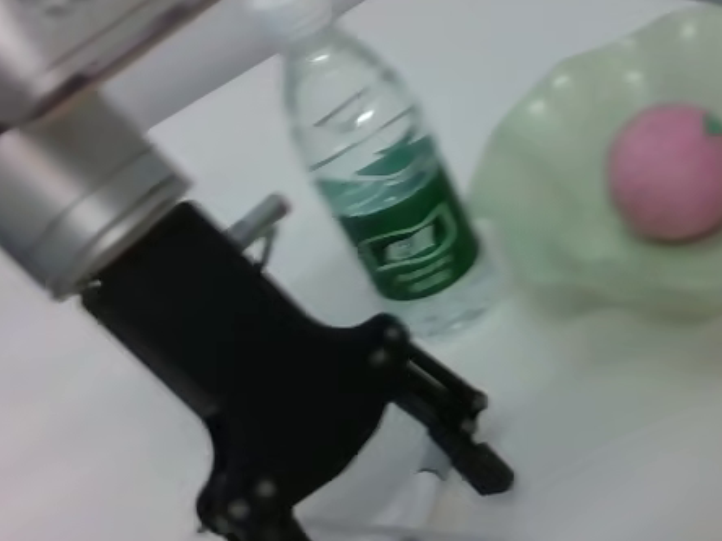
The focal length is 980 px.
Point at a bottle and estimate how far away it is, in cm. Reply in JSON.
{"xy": [366, 143], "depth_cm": 41.6}
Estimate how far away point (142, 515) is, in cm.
45.6
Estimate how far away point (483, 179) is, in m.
0.468
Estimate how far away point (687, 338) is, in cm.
41.9
